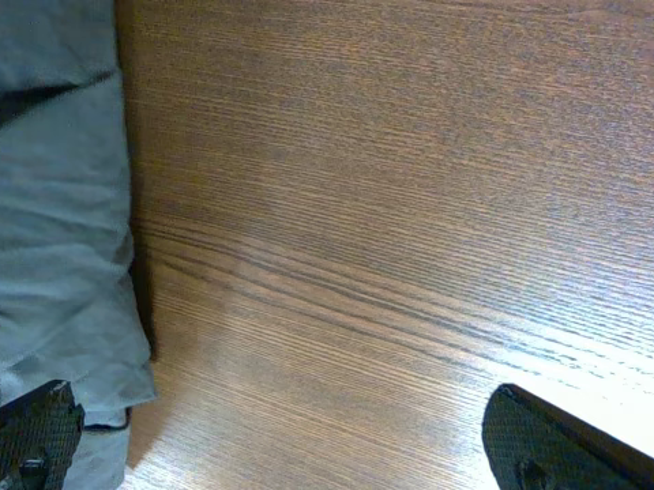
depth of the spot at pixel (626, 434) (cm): 23.4
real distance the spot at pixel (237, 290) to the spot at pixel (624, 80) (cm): 21.4
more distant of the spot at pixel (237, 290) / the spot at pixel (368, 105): spot at pixel (237, 290)
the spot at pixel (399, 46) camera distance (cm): 21.1
